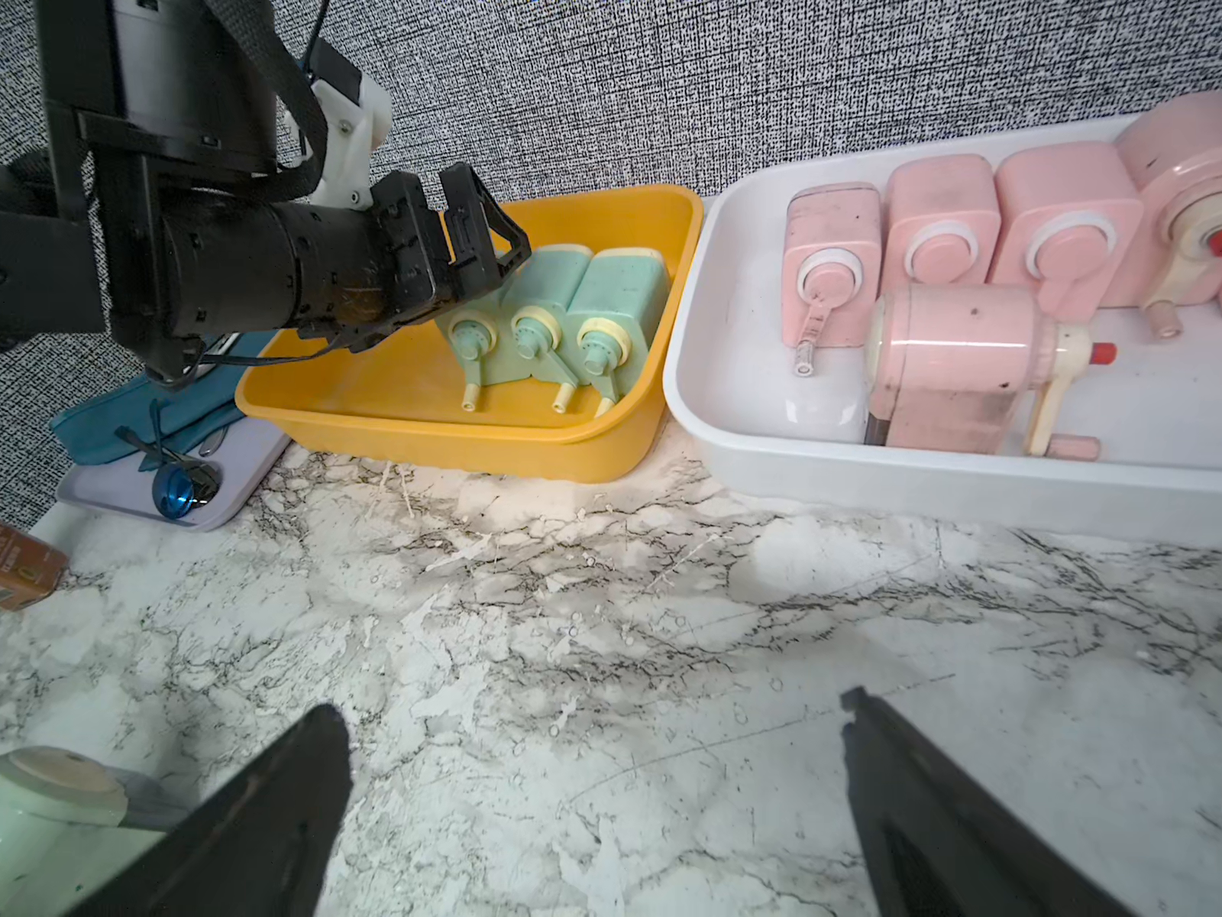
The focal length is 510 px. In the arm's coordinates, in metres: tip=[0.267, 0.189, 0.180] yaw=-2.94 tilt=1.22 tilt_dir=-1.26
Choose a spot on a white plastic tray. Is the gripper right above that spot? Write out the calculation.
White plastic tray: pixel (1180, 450)
Going straight down, the gripper lands at: (712, 857)
Offset right in the picture: about 0.254 m
Offset up in the picture: about 0.145 m
Picture right, in the arm's axes = (cos(yaw), sin(yaw)) = (cos(-2.94), sin(-2.94)) = (-0.980, -0.200)
Picture up, in the arm's axes = (-sin(yaw), cos(yaw)) = (0.200, -0.980)
Move = offset right * picture right + offset up * picture up = 0.254 * (-0.980, -0.200) + 0.145 * (0.200, -0.980) = (-0.220, -0.193) m
New position = tip + move = (0.267, 0.189) + (-0.220, -0.193) = (0.047, -0.004) m
Distance to move = sqrt((-0.220)^2 + (-0.193)^2) = 0.293 m
Lined up (within 0.02 m)? 0.293 >= 0.02, so no
